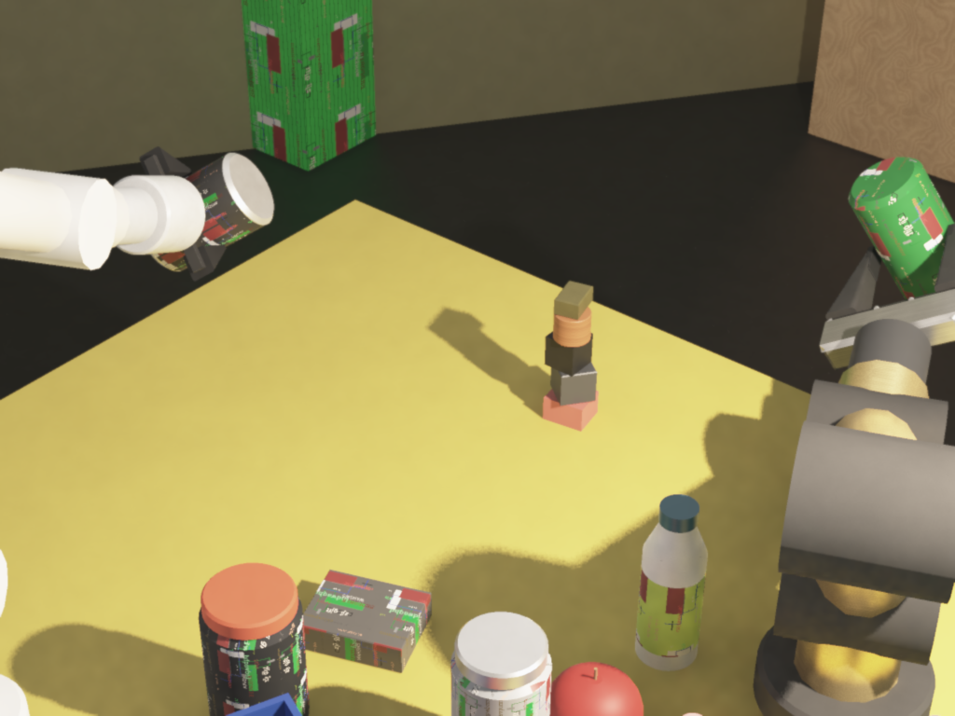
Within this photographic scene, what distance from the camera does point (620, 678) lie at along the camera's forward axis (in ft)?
4.11

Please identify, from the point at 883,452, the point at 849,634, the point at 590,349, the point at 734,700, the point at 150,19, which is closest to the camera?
the point at 883,452

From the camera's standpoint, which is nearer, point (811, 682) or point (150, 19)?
point (811, 682)

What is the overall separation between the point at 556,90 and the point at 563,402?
2386mm

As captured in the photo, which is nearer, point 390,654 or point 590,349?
point 390,654

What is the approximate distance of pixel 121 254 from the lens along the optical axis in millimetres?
3395

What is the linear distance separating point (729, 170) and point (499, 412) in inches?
85.87

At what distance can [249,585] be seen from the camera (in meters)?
1.24

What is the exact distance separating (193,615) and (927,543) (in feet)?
2.00

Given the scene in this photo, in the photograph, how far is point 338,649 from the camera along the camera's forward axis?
1351mm

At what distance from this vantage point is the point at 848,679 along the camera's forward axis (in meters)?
1.26

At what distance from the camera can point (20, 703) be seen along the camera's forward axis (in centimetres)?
126.8

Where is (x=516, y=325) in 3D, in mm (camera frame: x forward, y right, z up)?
(1746, 39, 33)

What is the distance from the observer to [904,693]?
1281 millimetres

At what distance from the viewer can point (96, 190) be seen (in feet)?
4.48

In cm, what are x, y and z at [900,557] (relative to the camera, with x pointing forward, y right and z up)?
(109.2, 26.9, -12.7)

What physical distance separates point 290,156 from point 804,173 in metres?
1.10
